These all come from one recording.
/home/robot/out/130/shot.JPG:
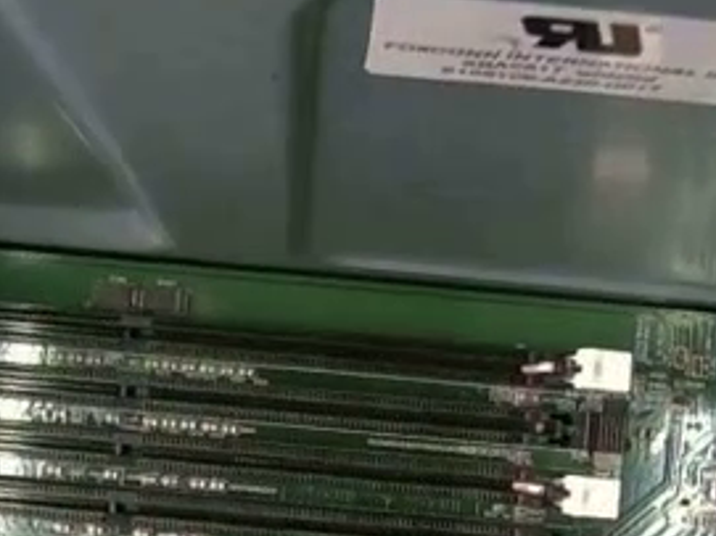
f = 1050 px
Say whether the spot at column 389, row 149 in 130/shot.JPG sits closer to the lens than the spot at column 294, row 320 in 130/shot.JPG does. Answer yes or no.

Yes.

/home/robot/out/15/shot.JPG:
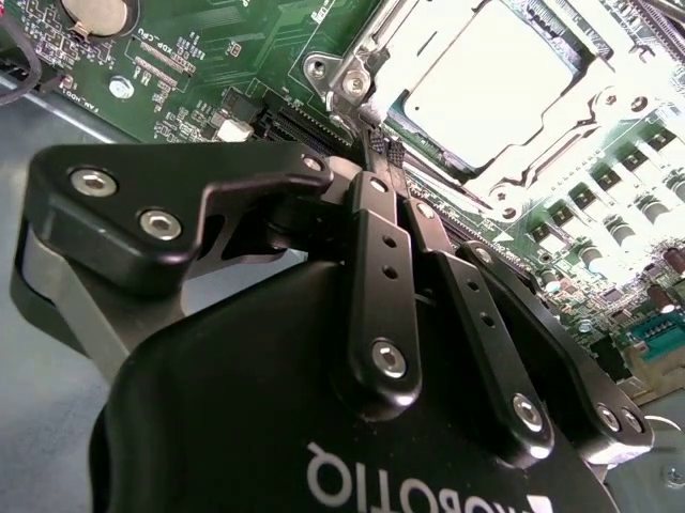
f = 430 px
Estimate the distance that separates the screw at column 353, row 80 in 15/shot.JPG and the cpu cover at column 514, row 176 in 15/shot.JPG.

7.1 cm.

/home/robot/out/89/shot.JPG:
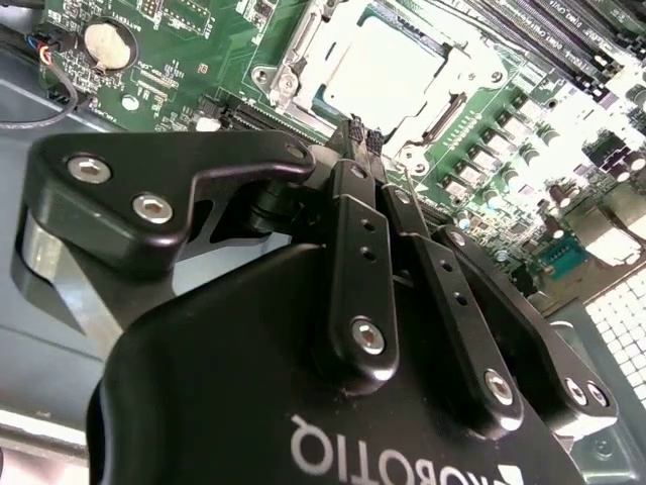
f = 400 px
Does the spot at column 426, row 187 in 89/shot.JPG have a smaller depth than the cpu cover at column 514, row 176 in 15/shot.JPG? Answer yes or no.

No.

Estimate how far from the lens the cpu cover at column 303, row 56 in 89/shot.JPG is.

17.7 cm.

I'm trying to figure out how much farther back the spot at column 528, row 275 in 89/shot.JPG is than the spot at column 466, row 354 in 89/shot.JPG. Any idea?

16.8 cm.

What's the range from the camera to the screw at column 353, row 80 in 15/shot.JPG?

13.7 cm.

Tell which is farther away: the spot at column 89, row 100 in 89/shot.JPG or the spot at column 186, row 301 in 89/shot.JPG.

The spot at column 89, row 100 in 89/shot.JPG.

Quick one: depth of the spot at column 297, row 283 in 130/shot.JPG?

18.5 cm.

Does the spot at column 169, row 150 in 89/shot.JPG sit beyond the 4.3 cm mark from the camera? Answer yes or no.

Yes.

